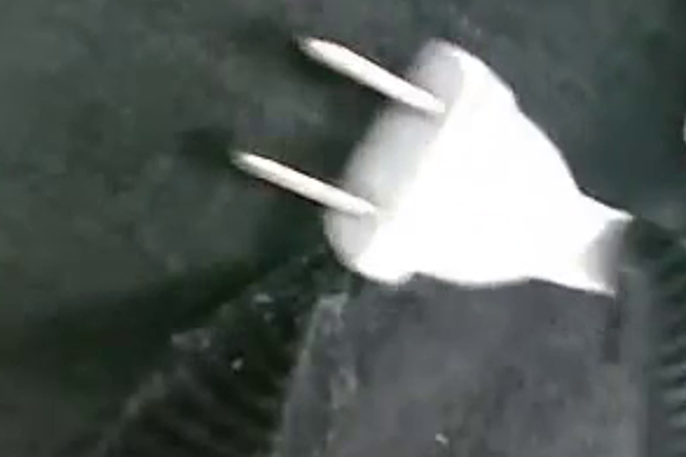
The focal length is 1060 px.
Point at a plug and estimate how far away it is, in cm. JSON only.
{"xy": [474, 198], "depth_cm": 11.1}
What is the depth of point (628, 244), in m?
0.12
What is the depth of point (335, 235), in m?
0.11
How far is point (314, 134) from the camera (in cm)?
10.9
